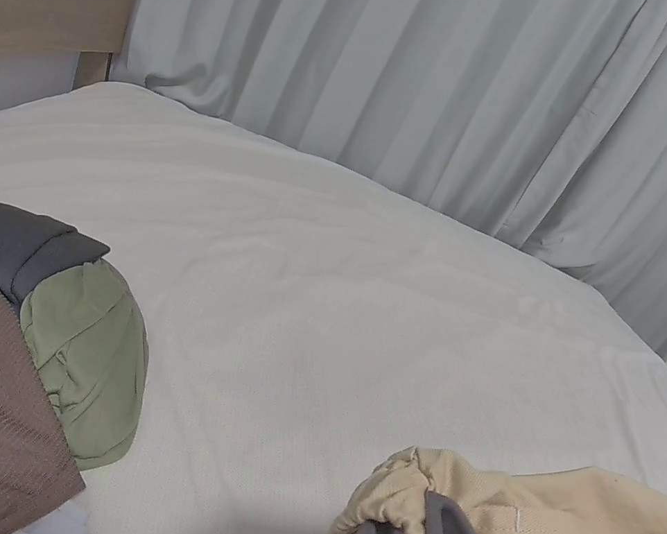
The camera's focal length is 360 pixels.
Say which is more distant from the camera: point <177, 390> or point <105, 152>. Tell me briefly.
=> Out of point <177, 390> and point <105, 152>, the one further from the camera is point <105, 152>.
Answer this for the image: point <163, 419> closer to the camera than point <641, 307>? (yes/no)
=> yes
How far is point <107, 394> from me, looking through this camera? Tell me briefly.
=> Measured from the camera, point <107, 394> is 19.6 centimetres away.
